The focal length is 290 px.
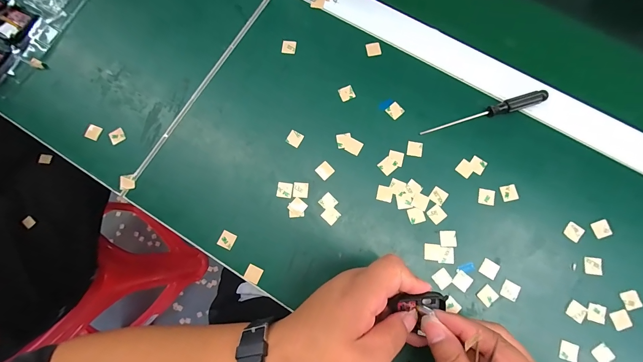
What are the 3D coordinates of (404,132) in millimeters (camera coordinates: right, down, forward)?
(88, -51, 310)

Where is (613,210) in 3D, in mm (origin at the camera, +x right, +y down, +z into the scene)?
(287, 29, 288)

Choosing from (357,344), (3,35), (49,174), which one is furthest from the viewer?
(49,174)

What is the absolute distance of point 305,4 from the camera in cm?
34.2

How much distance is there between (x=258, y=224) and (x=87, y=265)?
0.44m

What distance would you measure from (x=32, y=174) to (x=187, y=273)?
0.53m

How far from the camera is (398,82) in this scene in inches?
12.66

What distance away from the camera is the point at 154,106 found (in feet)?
1.07

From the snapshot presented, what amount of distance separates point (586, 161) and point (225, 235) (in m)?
0.37

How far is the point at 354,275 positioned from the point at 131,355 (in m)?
0.20

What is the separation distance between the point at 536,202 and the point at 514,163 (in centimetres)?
4.4

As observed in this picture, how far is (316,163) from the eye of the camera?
0.31m

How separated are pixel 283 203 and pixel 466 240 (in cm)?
18.6

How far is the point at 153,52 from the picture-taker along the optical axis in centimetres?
34.3

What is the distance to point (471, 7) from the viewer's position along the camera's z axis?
352 mm

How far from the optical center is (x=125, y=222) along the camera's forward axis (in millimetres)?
997

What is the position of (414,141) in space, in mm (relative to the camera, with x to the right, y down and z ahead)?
(98, -42, 308)

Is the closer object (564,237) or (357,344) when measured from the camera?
(357,344)

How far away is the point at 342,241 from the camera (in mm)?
292

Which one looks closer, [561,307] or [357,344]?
[357,344]

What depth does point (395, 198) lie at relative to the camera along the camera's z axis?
29.8 centimetres

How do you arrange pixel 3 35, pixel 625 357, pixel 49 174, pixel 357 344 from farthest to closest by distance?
1. pixel 49 174
2. pixel 3 35
3. pixel 625 357
4. pixel 357 344
